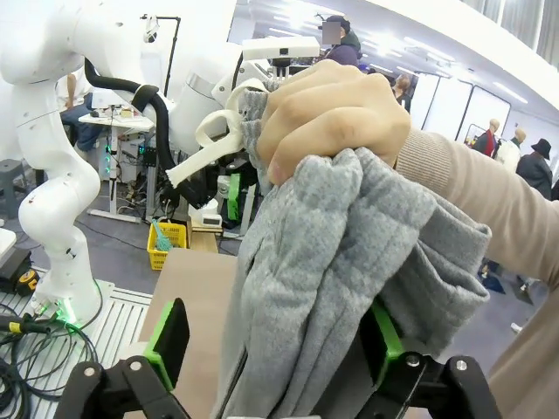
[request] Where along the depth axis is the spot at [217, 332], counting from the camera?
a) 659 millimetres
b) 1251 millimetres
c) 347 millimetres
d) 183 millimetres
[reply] a)
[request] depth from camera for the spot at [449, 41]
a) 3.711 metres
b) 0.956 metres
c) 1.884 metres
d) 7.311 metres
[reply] a)
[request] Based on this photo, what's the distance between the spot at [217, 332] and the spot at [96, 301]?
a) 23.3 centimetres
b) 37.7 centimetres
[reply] b)
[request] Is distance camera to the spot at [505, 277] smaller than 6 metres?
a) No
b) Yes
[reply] b)
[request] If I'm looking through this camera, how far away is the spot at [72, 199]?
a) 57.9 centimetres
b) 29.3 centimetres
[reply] a)
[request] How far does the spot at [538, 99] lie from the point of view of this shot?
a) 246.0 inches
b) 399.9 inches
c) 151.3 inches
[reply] c)
